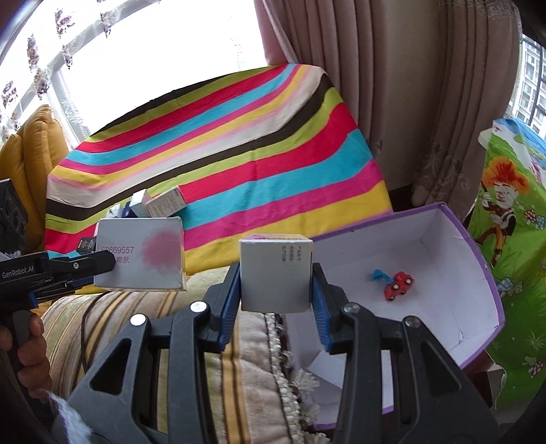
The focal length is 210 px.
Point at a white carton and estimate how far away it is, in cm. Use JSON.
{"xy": [275, 262], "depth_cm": 10.4}
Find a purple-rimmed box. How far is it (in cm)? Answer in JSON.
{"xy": [423, 230], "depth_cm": 32.7}
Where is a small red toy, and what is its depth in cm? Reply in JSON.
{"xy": [397, 286], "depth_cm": 28.1}
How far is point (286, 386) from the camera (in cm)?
12.7
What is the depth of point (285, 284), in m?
0.104
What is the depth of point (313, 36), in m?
0.423
